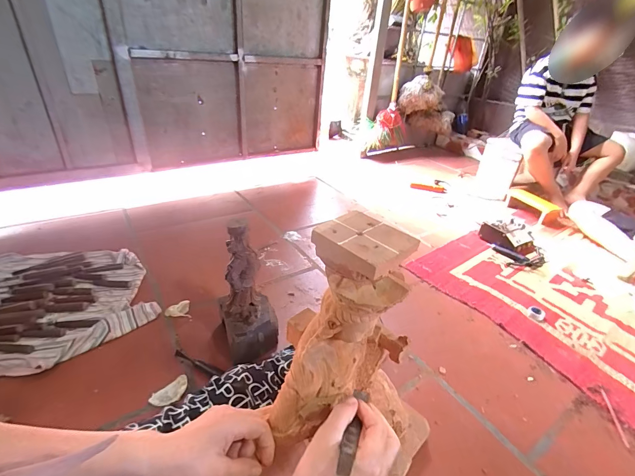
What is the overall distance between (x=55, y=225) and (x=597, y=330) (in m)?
1.973

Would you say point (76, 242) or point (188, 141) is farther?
point (188, 141)

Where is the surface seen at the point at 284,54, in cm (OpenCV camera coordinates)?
(-17.3, -96.7, 172.3)

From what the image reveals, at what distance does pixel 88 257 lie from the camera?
112.6 centimetres

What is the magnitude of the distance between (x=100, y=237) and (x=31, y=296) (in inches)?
16.13

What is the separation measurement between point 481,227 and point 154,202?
61.35 inches

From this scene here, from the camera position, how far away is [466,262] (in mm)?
1289

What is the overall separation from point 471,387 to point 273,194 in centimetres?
128.5

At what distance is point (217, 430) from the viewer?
1.146ft

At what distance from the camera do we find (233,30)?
61.27 inches

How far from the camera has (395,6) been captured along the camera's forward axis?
6.937ft

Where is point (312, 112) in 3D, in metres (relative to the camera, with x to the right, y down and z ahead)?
(-0.031, -0.739, 1.920)

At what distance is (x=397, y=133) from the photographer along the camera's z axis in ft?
8.035

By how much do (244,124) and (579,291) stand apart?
1662mm

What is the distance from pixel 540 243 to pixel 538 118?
80.8cm

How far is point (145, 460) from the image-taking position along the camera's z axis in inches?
12.57

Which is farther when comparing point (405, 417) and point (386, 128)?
point (386, 128)

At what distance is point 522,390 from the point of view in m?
0.821

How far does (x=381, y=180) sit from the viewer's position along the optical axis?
208.6cm

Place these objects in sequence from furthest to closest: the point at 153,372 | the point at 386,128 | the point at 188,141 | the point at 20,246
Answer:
1. the point at 386,128
2. the point at 188,141
3. the point at 20,246
4. the point at 153,372

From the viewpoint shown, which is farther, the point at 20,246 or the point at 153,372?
the point at 20,246

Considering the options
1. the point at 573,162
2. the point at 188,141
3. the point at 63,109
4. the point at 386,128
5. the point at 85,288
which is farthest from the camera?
the point at 386,128

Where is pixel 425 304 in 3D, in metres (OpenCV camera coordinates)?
(0.352, 0.216, 1.061)
